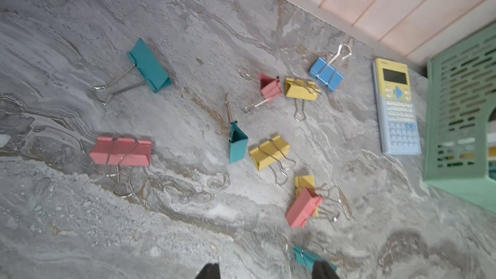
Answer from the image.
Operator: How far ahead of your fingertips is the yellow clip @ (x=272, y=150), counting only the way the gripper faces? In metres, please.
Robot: About 0.177 metres
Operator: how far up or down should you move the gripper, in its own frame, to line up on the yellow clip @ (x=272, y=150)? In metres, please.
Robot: 0.028 metres down
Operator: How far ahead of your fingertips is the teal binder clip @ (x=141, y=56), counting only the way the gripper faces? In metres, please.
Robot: About 0.195 metres
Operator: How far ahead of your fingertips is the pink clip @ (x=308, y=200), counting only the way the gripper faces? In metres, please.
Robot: About 0.136 metres
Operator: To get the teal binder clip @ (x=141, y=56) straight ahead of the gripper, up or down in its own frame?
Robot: Up
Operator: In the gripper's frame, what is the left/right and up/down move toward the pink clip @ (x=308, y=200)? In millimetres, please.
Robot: 52 millimetres right, 72 millimetres down
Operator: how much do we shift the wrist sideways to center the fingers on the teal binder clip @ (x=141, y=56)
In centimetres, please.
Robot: 14.4 centimetres left
